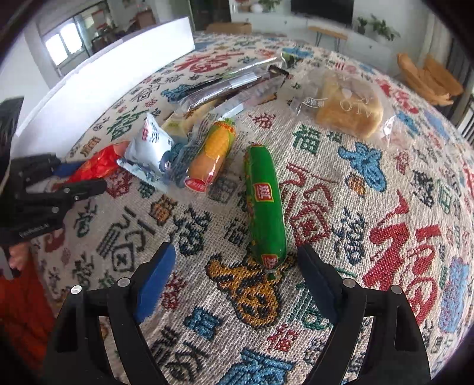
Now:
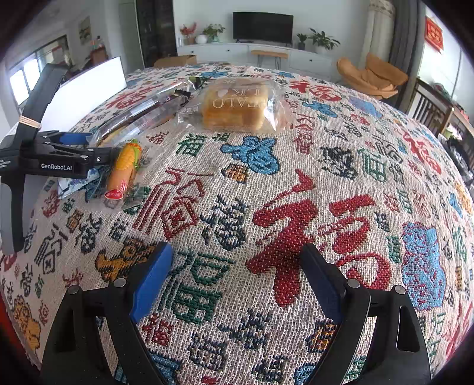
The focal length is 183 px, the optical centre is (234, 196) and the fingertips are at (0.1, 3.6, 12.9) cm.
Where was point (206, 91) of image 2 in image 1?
[321, 82]
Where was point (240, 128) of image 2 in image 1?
[352, 132]
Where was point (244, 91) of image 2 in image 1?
[367, 98]
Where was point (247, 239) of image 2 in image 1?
[365, 255]
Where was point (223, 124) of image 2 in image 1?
[337, 123]
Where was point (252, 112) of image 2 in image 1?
[370, 122]
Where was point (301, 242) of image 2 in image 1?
[396, 261]
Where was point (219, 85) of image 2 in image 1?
[335, 80]
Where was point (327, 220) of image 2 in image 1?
[413, 244]
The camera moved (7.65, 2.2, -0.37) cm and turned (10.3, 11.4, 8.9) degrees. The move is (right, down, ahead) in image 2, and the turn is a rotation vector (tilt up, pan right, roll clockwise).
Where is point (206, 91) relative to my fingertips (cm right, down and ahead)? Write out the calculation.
Match in image 1: (321, 82)
Lens distortion: too large to triangulate
Depth ≈ 17.8 cm
Right of the camera ≈ -3.1 cm
Down from the camera ≈ -11.6 cm
Offset = (right, down, depth) - fingertips = (-3.1, -11.6, 17.8) - (0.1, 3.6, 12.9) = (-3.2, -15.2, 4.9) cm
If I closed now, would that point be between the fingertips? no
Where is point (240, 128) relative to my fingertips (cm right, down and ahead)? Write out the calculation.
Match in image 1: (352, 132)
Lens distortion: too large to triangulate
Depth ≈ 18.8 cm
Right of the camera ≈ 0.7 cm
Down from the camera ≈ -7.3 cm
Offset = (right, down, depth) - fingertips = (0.7, -7.3, 18.8) - (0.1, 3.6, 12.9) = (0.6, -10.9, 5.9) cm
If I closed now, would that point be between the fingertips? no
